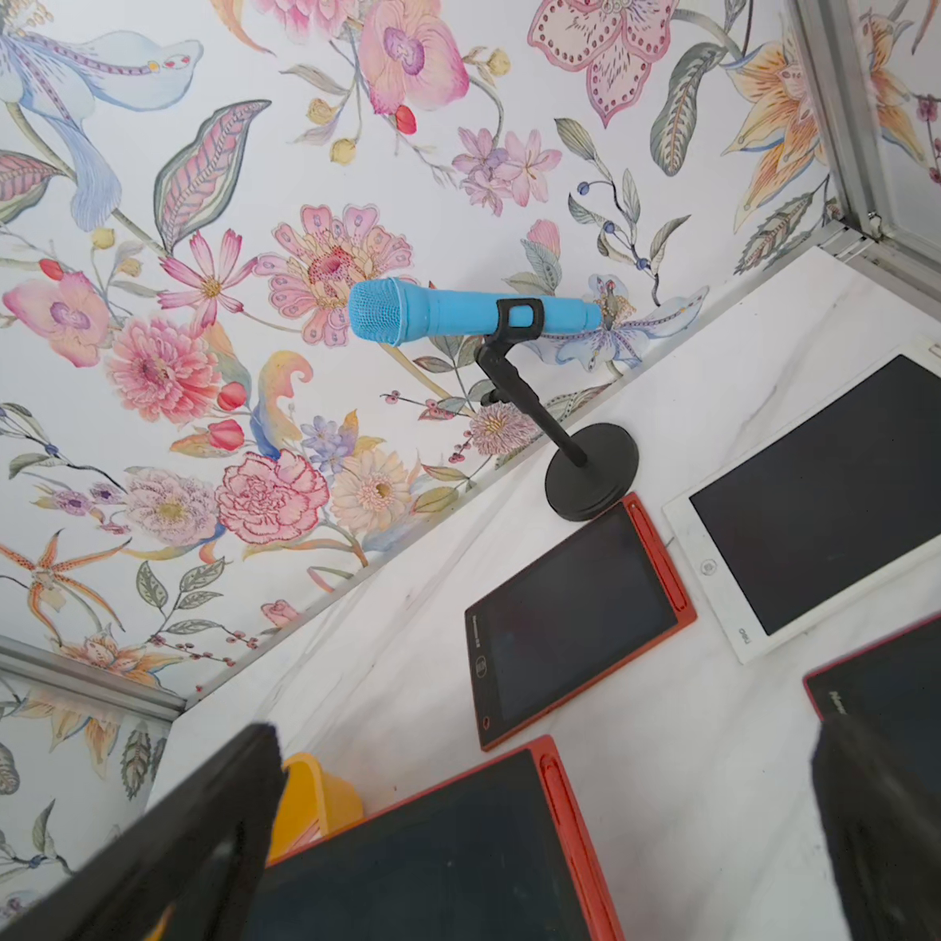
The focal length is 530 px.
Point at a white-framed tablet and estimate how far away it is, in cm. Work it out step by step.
Pixel: (917, 456)
Edge pixels: (828, 397), (921, 562)
Apparent size = √((921 − 828)² + (562 − 397)²) = 189 px
Real size ≈ 15.0 cm
Distance = focal length × real size ÷ apparent size = 530 × 15.0 ÷ 189 = 42.1 cm
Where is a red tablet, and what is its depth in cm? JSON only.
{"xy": [465, 872], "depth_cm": 30.5}
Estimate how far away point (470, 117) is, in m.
0.489
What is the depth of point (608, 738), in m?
0.415
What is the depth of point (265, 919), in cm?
34.6
